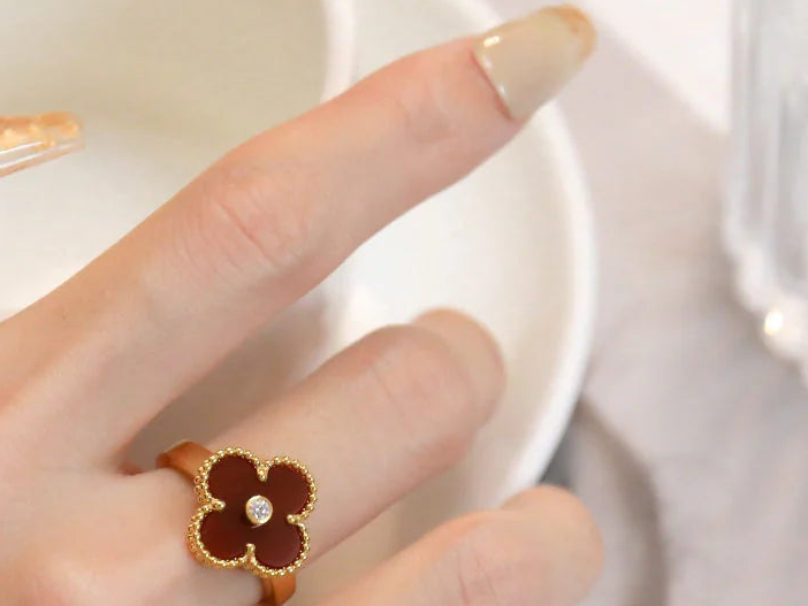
(1) The gold clover ring near (249, 514) — depth?
Solution: 0.223 m
(2) In the real world, how wide is the gold clover ring near (249, 514)?
Solution: 0.019 m
